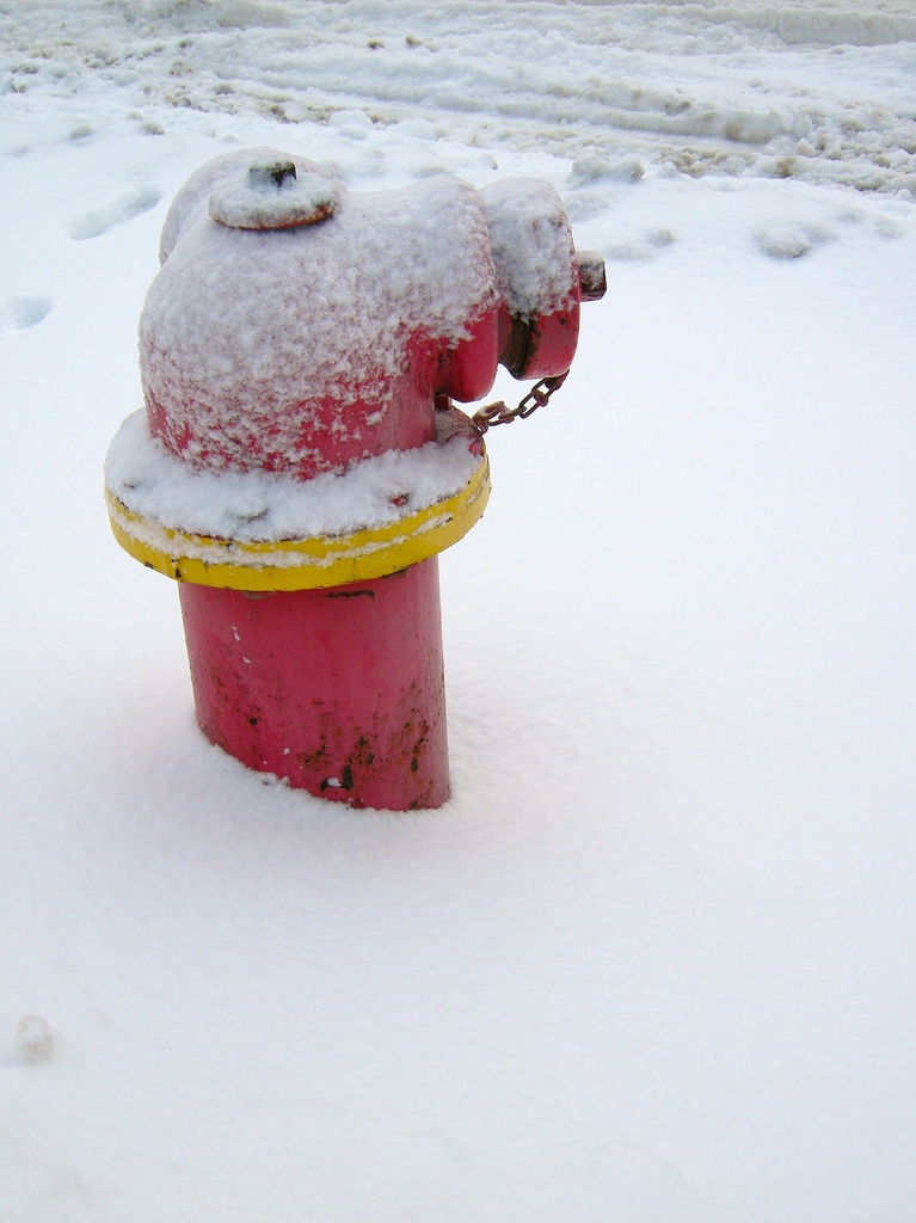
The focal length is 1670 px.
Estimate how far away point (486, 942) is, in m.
1.467
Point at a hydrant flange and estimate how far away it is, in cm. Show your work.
Position in the image: (293, 552)
Edge pixels: (112, 522), (487, 501)
Size in pixels = √((487 - 112)² + (522 - 501)²) = 376 px
Real size ≈ 32.1 cm
Depth = focal length × real size / size in pixels = 1670 × 32.1 / 376 = 142.6 cm
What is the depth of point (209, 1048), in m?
1.318
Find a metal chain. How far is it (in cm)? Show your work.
Position in the image: (522, 407)
Edge pixels: (475, 425), (567, 375)
Size in pixels = √((567 - 475)² + (425 - 375)²) = 105 px
Real size ≈ 9.9 cm
Depth = focal length × real size / size in pixels = 1670 × 9.9 / 105 = 157.5 cm
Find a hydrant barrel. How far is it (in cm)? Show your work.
Position in the image: (331, 448)
Edge pixels: (287, 780), (369, 194)
Size in pixels = √((369 - 287)² + (780 - 194)²) = 592 px
Real size ≈ 50.8 cm
Depth = focal length × real size / size in pixels = 1670 × 50.8 / 592 = 143.3 cm
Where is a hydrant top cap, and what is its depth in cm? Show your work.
Position in the image: (272, 197)
Edge pixels: (208, 204), (338, 192)
Size in pixels = √((338 - 208)² + (204 - 192)²) = 131 px
Real size ≈ 10.8 cm
Depth = focal length × real size / size in pixels = 1670 × 10.8 / 131 = 137.7 cm
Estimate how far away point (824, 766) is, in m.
1.764
